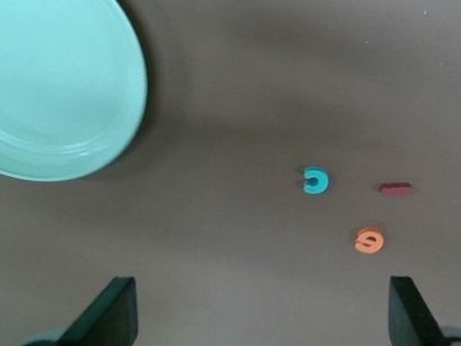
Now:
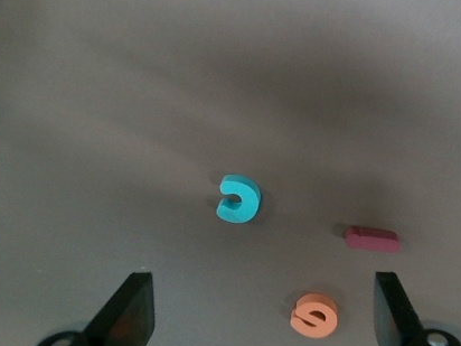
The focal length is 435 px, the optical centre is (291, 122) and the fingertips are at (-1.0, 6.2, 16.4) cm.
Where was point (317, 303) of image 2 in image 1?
[370, 232]
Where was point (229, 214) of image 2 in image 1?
[312, 189]
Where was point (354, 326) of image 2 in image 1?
[393, 242]
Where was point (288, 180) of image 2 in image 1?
[342, 163]
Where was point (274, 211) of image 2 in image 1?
[337, 182]
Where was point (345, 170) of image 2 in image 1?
[374, 151]
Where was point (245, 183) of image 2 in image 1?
[318, 169]
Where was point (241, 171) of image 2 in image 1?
[314, 163]
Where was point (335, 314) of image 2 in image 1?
[381, 236]
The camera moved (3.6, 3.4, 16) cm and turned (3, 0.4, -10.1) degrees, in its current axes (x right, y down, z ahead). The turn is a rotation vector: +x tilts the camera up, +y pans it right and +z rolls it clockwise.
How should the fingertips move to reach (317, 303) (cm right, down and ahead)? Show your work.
In image 1: (370, 232)
Lens distortion: small
Corrected for the turn = (370, 232) rotated by (-3, -0.4, 10.1) degrees = (345, 268)
Parallax in y = 268 − 303 = -35 px
Pixels from centre = 268 − 122 = 146 px
Depth = (focal length × move down − pixels from centre × move ahead) / parallax = (435 × 3.4 − 146 × 16) / (-35) = (1479 − 2336) / (-35) = -857 / (-35) = 24.5 cm
Right of the camera = (x − centre x) × depth / focal length = (317 − 291) × 24.5 / 435 = 1.5 cm
Down from the camera = (y − centre y) × depth / focal length = (303 − 122) × 24.5 / 435 = 10.2 cm
Offset = (right, down, depth) − fingertips = (1.5, 10.2, 24.5) − (-1.0, 6.2, 16.4) = (2.5, 4.0, 8.1) cm
Between the fingers? no
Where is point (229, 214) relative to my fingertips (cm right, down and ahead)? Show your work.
In image 1: (312, 189)
Lens distortion: small
Corrected for the turn = (312, 189) rotated by (-3, -0.4, 10.1) degrees = (295, 215)
Parallax in x = 295 − 229 = 66 px
Pixels from centre = 295 − 291 = 4 px
Depth = (focal length × move right − pixels from centre × move ahead) / parallax = (435 × 3.6 − 4 × 16) / 66 = (1566 − 64) / 66 = 1502 / 66 = 22.8 cm
Right of the camera = (x − centre x) × depth / focal length = (229 − 291) × 22.8 / 435 = -3.2 cm
Down from the camera = (y − centre y) × depth / focal length = (214 − 122) × 22.8 / 435 = 4.8 cm
Offset = (right, down, depth) − fingertips = (-3.2, 4.8, 22.8) − (-1.0, 6.2, 16.4) = (-2.2, -1.4, 6.4) cm
Between the fingers? no
